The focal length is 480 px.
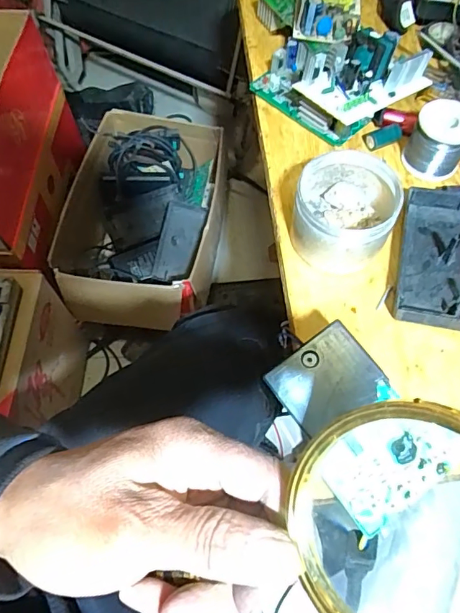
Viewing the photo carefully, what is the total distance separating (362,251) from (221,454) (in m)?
0.22

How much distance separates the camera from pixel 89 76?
4.401 ft

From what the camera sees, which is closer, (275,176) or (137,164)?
(275,176)

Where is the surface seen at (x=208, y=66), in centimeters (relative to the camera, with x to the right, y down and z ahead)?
(-4.2, -46.8, 92.6)

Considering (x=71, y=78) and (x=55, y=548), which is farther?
(x=71, y=78)

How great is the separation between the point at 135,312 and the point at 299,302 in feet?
1.67

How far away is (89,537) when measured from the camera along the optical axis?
0.18 meters

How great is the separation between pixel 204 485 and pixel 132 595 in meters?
0.05

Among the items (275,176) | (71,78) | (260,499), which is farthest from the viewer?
(71,78)

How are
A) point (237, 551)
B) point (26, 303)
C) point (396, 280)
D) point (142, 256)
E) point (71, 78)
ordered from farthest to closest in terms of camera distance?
1. point (71, 78)
2. point (142, 256)
3. point (26, 303)
4. point (396, 280)
5. point (237, 551)

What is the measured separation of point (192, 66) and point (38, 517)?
0.94 m

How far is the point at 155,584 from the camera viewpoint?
206 millimetres

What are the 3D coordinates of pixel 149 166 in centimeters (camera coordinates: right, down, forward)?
(-16.7, -29.1, 99.1)

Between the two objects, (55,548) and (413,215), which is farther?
(413,215)

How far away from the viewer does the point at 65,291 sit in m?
0.82

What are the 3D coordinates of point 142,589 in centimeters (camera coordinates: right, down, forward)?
(-3.7, 11.9, 20.5)

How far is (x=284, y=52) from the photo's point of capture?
49.9 centimetres

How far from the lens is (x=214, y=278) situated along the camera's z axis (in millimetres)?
1027

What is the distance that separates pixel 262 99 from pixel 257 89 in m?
0.01

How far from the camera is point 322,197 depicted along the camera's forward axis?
42.6cm

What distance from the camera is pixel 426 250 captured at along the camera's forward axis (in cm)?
41.4

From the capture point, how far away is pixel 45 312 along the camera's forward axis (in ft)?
2.38

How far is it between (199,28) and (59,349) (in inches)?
26.20
